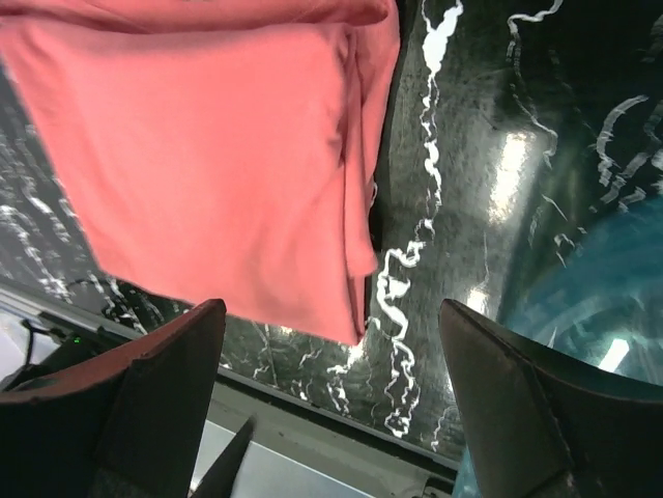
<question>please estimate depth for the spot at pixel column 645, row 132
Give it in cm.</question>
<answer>approximately 17.0 centimetres</answer>
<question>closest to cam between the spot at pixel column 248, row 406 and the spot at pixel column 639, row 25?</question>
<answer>the spot at pixel column 639, row 25</answer>
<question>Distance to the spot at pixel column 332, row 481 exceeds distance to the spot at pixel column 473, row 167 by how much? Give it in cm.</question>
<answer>approximately 32.9 centimetres</answer>
